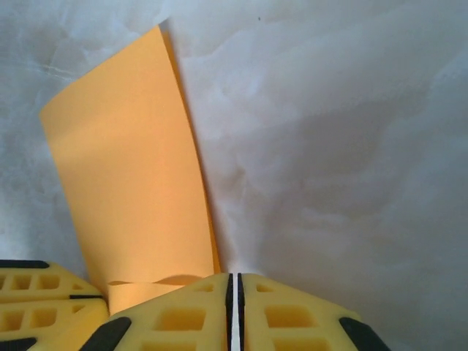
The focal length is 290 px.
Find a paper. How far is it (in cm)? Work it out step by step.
Position in the image: (118, 126)
Endpoints: (98, 66), (164, 279)
Apparent size = sqrt((164 - 98)^2 + (279 - 66)^2) = 223 px
Actual size ≈ 10.5 cm
Depth = focal length * actual size / apparent size = 290 * 10.5 / 223 = 13.7 cm
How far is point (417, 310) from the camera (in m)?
0.075
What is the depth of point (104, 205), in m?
0.149
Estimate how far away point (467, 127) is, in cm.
6.5
